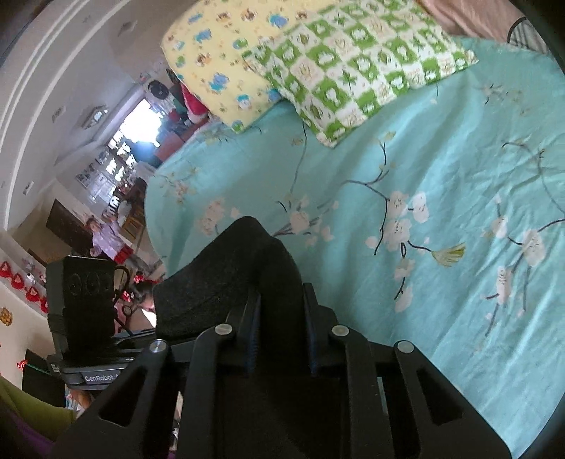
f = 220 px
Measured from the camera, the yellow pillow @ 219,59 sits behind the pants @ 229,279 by 166 mm.
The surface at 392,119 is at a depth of 220 mm.
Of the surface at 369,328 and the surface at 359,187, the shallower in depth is the surface at 369,328.
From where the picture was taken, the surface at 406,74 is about 215 mm away.
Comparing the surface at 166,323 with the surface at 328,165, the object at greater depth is the surface at 328,165.
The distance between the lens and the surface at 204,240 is 313 mm.
